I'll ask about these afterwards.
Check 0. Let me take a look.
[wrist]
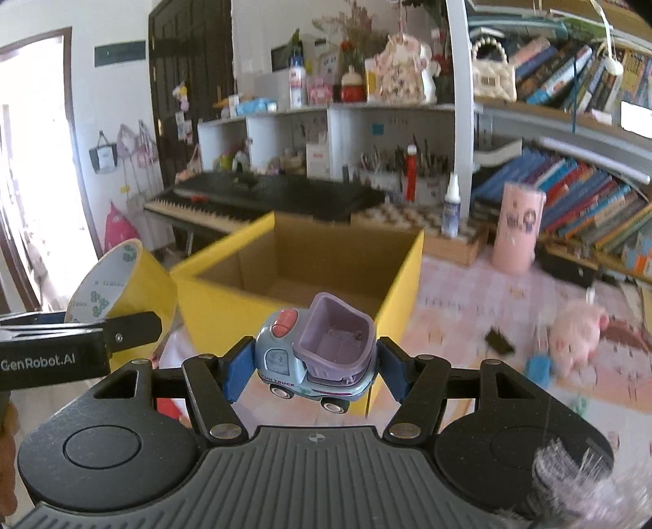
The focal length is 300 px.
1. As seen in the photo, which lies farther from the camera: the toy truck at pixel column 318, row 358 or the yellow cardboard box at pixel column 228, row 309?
I'd go with the yellow cardboard box.
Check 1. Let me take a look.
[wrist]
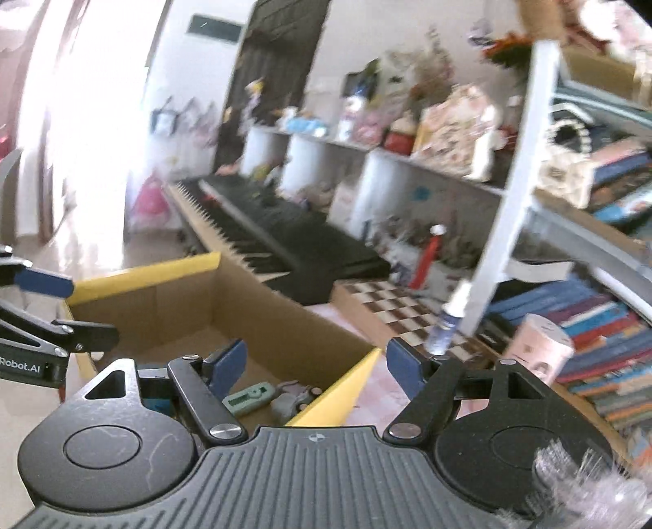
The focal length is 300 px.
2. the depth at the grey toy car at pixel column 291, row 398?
That's 287 millimetres.
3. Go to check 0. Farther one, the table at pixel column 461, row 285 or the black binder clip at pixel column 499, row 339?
My answer is the table.
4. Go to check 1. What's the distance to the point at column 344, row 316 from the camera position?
About 533 millimetres.
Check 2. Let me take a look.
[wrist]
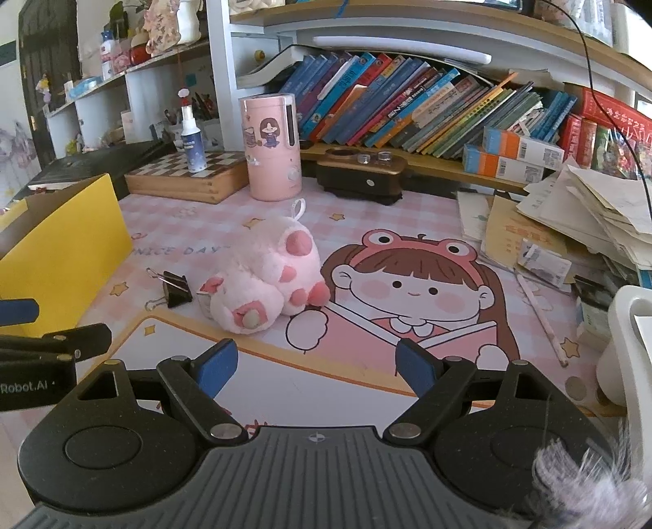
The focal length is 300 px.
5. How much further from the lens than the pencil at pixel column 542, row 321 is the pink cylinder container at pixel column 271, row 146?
175 millimetres farther.
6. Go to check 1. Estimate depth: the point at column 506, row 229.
Depth: 421 millimetres.
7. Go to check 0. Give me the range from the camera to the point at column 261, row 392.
Maybe 306 millimetres.
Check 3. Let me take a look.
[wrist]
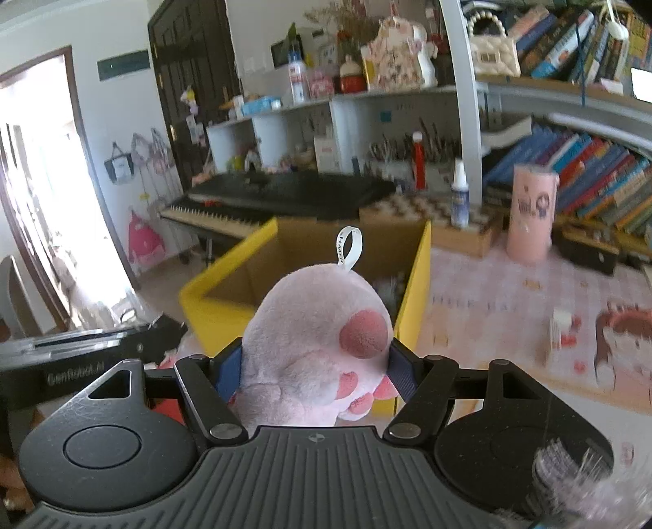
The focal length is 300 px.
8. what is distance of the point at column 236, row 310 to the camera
I'd estimate 274 millimetres.
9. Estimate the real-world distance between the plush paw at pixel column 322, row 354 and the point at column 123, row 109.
Around 2611 millimetres, point to point.
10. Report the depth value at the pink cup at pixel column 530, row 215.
Maybe 401 millimetres.
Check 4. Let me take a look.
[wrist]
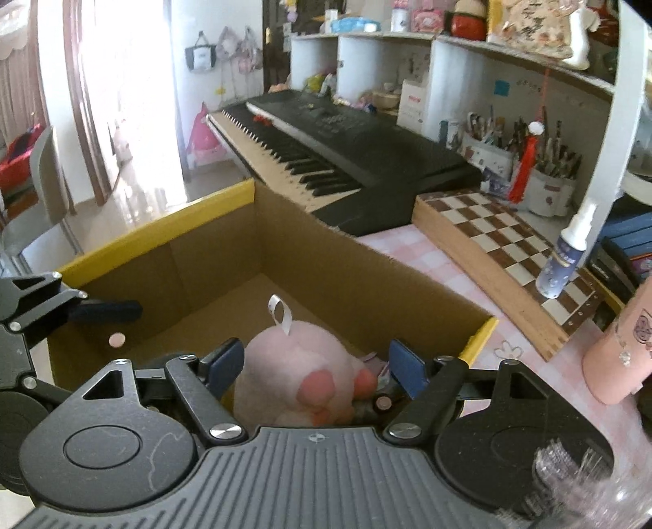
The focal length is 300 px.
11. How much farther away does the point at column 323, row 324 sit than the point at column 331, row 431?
Depth difference is 233 millimetres.
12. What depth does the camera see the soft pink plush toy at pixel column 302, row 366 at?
Depth: 146 millimetres.
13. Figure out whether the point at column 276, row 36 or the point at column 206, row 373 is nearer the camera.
The point at column 206, row 373 is closer to the camera.
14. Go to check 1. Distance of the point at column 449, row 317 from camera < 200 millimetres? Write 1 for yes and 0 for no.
0
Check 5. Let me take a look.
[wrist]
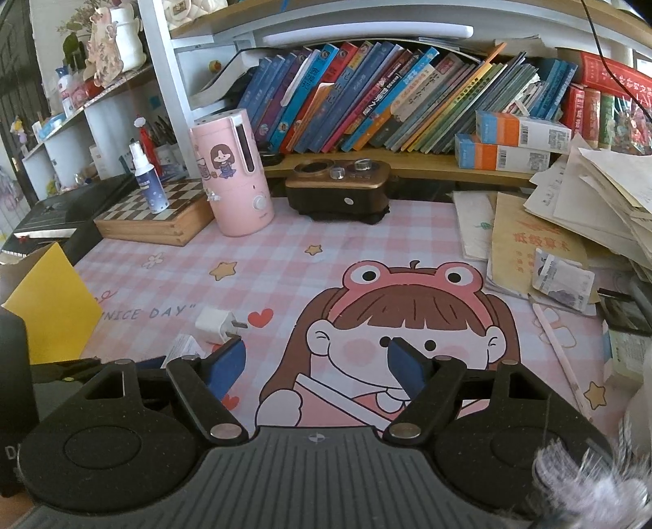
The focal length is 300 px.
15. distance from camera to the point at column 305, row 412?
201 millimetres.
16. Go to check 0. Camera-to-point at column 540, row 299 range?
Somewhere near 409 millimetres.
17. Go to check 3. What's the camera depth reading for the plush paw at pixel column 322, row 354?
The plush paw at pixel column 322, row 354 sits about 108 millimetres away.
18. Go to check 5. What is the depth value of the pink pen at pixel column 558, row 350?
About 184 millimetres.
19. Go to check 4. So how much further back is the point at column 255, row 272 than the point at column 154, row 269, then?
by 98 millimetres
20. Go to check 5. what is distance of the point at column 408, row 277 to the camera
The camera is 288 millimetres from the point at column 408, row 277.
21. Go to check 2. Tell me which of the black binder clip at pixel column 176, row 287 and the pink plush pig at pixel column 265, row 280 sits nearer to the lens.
The nearer one is the pink plush pig.
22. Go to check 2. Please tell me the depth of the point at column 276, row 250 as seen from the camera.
It's 230 millimetres away.
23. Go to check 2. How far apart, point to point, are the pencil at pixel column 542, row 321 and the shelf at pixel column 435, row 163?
~339 millimetres
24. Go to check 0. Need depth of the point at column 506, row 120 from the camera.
Approximately 657 millimetres.
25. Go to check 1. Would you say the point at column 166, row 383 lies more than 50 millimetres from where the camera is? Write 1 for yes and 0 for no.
1
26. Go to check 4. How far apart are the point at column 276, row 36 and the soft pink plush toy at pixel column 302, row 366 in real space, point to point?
Best guess: 2220 millimetres.
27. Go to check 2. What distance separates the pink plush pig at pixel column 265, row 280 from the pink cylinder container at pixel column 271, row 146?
My estimate is 256 millimetres.
